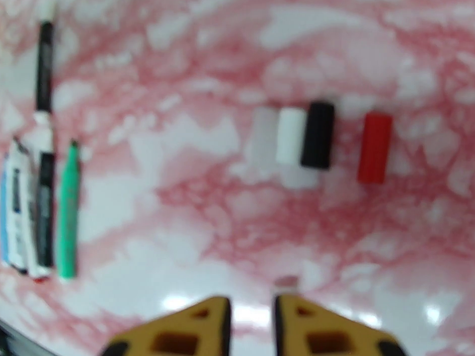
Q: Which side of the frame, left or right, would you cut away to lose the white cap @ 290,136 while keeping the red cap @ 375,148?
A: left
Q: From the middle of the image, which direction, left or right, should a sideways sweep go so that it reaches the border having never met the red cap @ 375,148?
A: left
